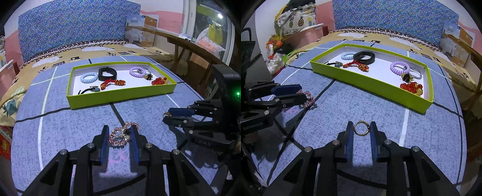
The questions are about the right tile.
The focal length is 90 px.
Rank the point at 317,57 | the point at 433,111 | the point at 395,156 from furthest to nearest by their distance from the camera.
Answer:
the point at 317,57
the point at 433,111
the point at 395,156

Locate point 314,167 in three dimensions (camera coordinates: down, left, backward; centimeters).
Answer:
(5.4, 3.8, -5.4)

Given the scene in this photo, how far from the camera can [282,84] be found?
0.191m

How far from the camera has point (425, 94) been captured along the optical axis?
0.524 feet

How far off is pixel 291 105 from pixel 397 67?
0.823 ft

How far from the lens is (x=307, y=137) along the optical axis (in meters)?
0.112

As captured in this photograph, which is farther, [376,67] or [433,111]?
[376,67]

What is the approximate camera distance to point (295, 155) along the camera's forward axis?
3.55 inches

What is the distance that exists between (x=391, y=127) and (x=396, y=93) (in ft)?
0.175

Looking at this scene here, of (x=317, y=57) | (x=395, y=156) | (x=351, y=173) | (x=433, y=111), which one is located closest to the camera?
(x=395, y=156)

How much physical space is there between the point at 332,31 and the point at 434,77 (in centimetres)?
147.3

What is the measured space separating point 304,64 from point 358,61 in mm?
187

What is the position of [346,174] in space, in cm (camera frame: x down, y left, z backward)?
(8.8, 1.7, -8.5)

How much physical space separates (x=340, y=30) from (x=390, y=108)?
1306mm

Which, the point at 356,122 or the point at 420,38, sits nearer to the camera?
the point at 356,122

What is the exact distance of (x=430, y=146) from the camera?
0.100 m

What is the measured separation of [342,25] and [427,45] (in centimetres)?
129.1

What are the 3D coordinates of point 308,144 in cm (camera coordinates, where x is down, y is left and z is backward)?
(6.1, 7.5, -10.6)

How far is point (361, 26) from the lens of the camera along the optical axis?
105.8cm

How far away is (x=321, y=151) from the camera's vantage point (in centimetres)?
6.6

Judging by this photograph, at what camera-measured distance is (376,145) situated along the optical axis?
77mm

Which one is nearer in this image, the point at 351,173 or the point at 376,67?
the point at 351,173

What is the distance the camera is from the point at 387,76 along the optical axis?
0.199 metres
